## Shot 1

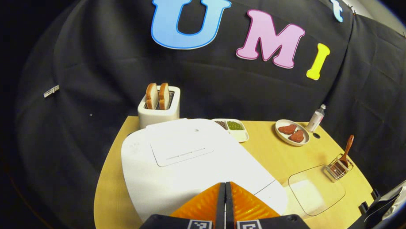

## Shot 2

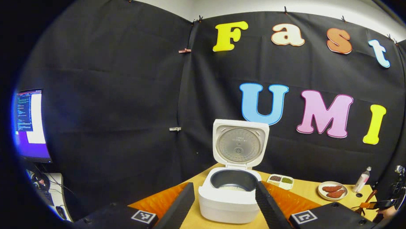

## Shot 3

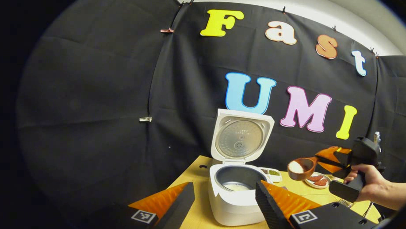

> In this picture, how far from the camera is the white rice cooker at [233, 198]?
31.1 centimeters.
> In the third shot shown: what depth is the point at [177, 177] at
That's 106.2 centimeters.
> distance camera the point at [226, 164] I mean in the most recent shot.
Close to 56.2 centimeters.
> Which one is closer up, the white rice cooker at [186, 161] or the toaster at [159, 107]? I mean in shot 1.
Pretty sure it's the white rice cooker.
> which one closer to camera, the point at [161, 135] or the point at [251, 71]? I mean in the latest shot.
the point at [251, 71]
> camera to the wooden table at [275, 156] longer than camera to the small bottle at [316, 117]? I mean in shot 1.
No
